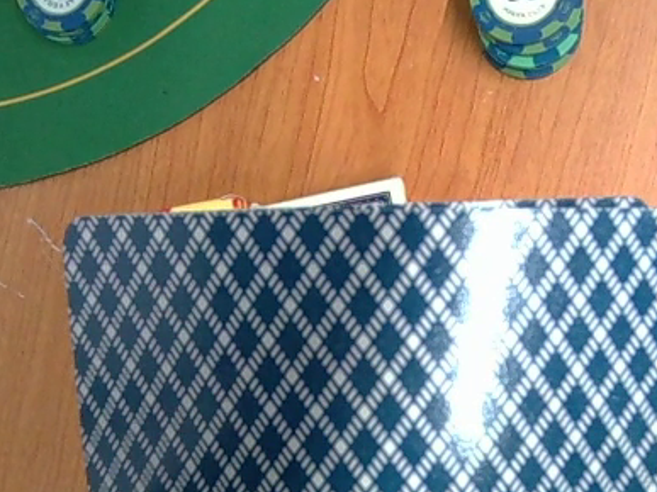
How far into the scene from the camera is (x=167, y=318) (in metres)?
0.065

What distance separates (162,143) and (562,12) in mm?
169

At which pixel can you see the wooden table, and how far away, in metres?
(343, 97), 0.277 metres

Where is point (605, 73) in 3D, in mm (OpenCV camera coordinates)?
(109, -68, 258)

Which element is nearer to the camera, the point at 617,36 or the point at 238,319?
the point at 238,319

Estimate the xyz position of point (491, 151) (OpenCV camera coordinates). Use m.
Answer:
(0.066, -0.037, 0.265)

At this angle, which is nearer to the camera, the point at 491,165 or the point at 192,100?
the point at 491,165

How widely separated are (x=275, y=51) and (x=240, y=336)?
23.8cm

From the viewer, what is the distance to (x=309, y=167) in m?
0.279

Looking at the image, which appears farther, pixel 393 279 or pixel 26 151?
pixel 26 151

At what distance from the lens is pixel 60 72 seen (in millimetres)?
299

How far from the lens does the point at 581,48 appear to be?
0.260m

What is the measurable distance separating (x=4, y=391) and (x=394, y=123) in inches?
8.24

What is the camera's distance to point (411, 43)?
10.73 inches

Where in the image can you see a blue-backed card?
[377,419]

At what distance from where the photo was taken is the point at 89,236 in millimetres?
69

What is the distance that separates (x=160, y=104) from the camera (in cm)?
29.0

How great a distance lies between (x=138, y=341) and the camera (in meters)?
0.066
